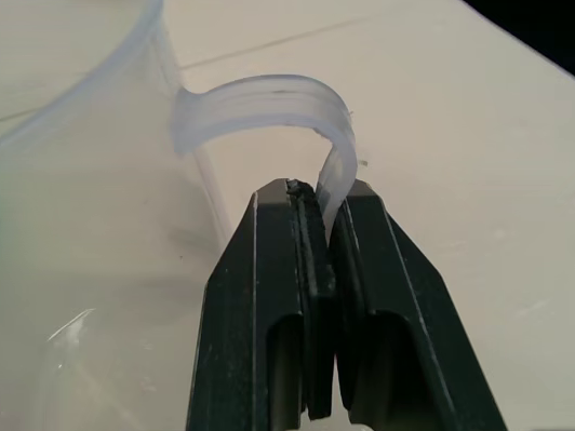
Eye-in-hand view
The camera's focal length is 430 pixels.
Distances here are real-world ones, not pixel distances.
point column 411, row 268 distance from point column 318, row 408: 1.0 in.
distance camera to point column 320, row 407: 2.6 in.
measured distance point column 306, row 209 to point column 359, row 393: 1.2 in.
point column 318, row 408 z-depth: 2.6 in.
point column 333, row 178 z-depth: 2.9 in.
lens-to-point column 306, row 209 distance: 2.8 in.
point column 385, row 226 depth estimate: 2.7 in.
